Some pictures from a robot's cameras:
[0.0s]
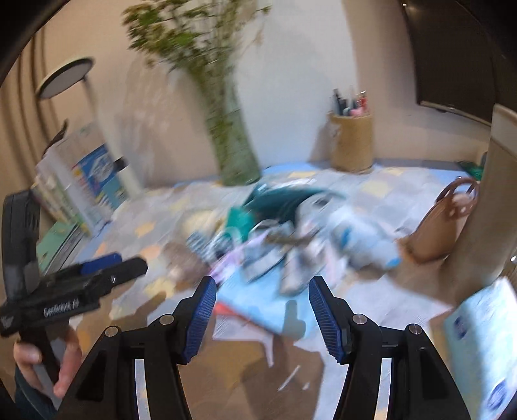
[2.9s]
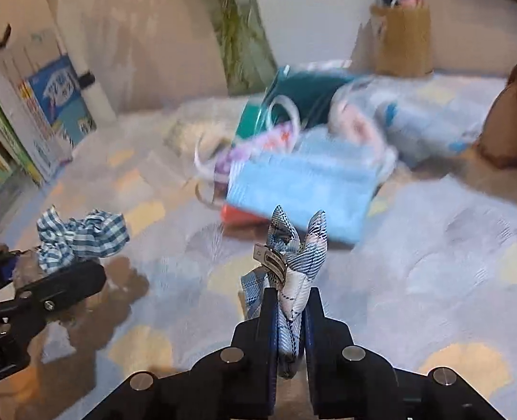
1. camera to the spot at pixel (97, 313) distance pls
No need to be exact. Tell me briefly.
Somewhere near 20 cm.
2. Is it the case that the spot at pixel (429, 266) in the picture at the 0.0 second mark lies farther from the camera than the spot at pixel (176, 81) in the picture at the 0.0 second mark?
No
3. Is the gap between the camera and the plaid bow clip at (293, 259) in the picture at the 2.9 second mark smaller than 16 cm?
Yes
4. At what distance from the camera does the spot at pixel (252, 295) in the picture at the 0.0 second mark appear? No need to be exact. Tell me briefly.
Around 16 cm.
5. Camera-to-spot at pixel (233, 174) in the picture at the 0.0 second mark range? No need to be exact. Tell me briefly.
I'd say 41 cm.
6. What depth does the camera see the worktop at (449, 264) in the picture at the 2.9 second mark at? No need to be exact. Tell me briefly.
Roughly 15 cm from the viewpoint.
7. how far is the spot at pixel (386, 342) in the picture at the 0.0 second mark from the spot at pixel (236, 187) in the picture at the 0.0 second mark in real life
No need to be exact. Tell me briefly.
38 cm
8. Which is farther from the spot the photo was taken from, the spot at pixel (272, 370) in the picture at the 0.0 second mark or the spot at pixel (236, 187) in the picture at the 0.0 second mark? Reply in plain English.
The spot at pixel (236, 187) in the picture at the 0.0 second mark.
